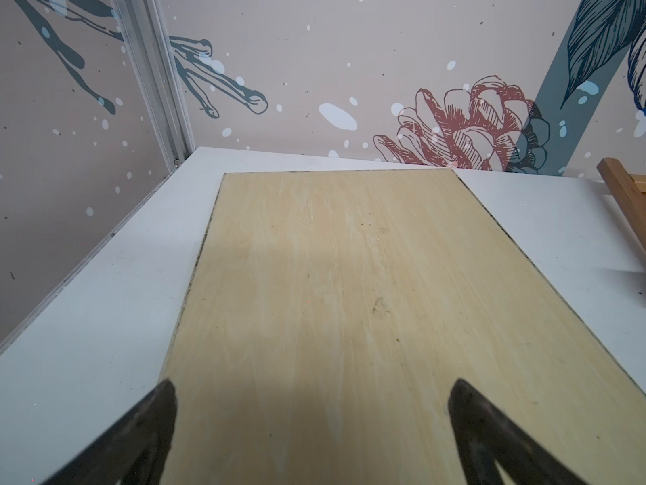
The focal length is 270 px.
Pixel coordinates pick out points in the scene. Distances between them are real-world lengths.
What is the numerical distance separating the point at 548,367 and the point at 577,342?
36 millimetres

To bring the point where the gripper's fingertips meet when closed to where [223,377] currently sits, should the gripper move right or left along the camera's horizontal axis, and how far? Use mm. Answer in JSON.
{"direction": "left", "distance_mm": 60}

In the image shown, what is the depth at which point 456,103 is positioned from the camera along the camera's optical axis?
0.408 metres

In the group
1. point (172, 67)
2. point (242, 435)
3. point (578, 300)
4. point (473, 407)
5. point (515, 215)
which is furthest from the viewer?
point (172, 67)

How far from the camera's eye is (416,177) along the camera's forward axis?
1.153 feet

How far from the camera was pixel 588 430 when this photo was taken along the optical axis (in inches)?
6.48

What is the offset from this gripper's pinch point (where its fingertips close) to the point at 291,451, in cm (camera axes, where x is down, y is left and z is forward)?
(5.7, 1.3, 5.2)

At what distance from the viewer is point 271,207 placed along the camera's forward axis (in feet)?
0.981

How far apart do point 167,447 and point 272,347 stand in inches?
3.96

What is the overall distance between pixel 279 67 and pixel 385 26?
15.3 cm

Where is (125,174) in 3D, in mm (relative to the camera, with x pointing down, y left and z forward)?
(-91, 282, 374)

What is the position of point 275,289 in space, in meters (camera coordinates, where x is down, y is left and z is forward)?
(0.036, 0.039, 0.222)

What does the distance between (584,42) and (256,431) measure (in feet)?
1.778

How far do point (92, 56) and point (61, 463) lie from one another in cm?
38.0

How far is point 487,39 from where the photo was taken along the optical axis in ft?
1.186

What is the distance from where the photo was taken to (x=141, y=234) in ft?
0.949

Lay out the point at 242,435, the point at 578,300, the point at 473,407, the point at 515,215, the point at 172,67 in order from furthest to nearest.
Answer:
the point at 172,67, the point at 515,215, the point at 578,300, the point at 242,435, the point at 473,407

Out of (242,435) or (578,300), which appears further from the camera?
(578,300)

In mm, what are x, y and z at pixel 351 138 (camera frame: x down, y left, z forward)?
(-161, -46, 447)

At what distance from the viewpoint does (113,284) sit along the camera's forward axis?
24.1 centimetres

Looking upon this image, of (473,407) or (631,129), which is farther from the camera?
(631,129)

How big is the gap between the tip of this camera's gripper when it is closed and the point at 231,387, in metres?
0.096

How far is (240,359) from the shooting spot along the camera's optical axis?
18.1 cm

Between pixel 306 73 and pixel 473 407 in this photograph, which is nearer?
pixel 473 407

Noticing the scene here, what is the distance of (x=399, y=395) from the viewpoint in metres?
0.171

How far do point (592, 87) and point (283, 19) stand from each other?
1.418 feet

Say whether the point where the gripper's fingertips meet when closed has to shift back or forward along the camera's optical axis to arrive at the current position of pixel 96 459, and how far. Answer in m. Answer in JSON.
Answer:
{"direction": "back", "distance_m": 0.034}
